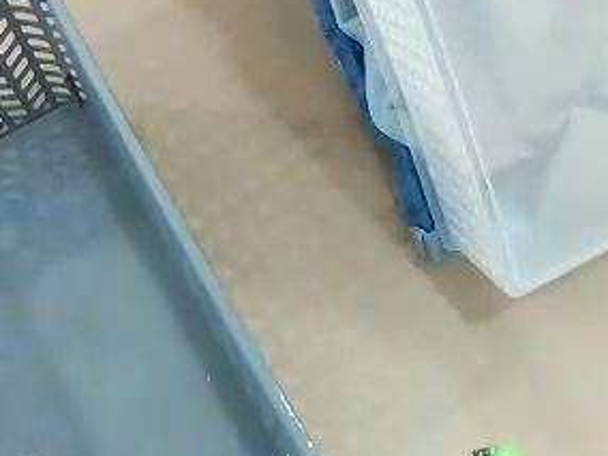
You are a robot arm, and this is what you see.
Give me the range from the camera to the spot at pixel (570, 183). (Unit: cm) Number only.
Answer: 35.6
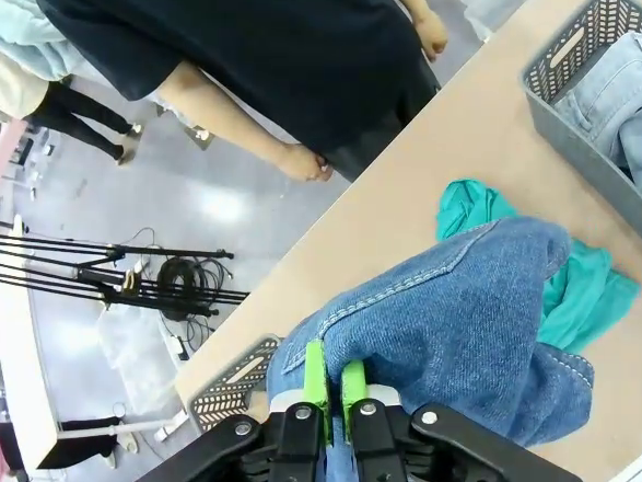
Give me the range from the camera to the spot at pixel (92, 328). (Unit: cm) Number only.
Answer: 262.7
